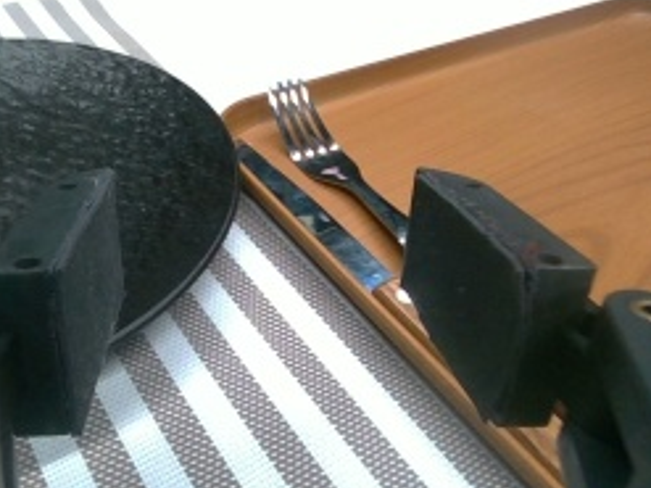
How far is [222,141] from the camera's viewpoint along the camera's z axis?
25.8 cm

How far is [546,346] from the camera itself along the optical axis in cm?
8.7

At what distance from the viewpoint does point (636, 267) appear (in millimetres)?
271

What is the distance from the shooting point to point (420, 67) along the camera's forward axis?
0.360m

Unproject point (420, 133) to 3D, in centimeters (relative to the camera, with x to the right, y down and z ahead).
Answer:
(4.9, -5.8, 31.5)

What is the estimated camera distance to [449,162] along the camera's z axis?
30.1 centimetres

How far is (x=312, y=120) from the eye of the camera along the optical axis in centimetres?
28.8

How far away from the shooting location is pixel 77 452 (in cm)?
15.8

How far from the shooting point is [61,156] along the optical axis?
240mm

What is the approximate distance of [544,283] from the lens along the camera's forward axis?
83 millimetres

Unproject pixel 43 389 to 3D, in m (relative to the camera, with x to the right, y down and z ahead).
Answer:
(-0.039, 0.020, 0.074)
